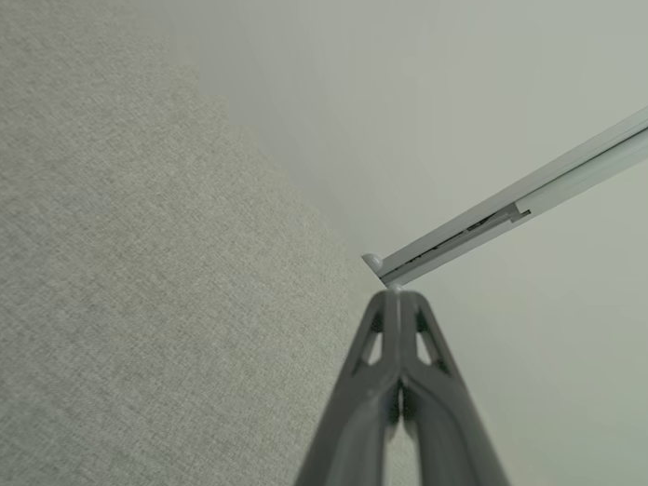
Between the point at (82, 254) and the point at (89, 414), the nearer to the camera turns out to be the point at (89, 414).
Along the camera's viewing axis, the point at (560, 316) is 76.5 cm out.
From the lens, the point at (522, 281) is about 75.1 cm away.
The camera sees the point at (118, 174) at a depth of 24.9 cm.
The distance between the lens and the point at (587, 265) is 71.4 cm.
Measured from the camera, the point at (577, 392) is 83.7 cm away.
